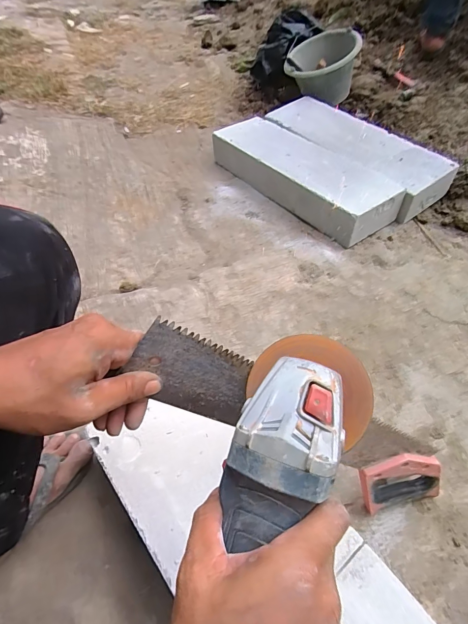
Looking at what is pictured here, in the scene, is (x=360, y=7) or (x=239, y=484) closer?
(x=239, y=484)

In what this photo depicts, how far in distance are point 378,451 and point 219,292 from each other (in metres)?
0.456

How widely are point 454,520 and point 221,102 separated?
1.510 meters

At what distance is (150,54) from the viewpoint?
1.661m

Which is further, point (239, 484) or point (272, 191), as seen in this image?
point (272, 191)

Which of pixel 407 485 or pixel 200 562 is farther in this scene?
pixel 407 485

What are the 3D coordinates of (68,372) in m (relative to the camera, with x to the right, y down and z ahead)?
(-0.107, 0.039, 0.224)

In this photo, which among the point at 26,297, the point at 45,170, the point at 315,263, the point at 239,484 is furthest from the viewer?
the point at 45,170

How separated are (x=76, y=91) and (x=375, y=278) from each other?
1371mm

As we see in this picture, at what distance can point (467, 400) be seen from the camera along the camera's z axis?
61.6 cm

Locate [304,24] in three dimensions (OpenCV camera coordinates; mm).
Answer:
(240, -976, 1186)

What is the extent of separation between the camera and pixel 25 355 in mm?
226

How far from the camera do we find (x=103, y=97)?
1391mm

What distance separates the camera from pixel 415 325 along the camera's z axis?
27.73 inches

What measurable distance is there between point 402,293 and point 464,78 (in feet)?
2.889

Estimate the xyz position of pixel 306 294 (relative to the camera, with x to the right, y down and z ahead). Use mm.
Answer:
(159, -40, 770)

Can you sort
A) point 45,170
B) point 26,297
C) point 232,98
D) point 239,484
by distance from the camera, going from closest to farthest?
point 239,484 < point 26,297 < point 45,170 < point 232,98

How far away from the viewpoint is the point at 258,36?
164.8 cm

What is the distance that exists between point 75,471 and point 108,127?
1168 mm

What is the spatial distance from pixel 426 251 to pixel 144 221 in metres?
0.725

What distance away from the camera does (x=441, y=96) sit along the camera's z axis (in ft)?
3.627

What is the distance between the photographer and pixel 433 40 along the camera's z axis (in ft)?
3.863

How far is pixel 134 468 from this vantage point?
1.450ft
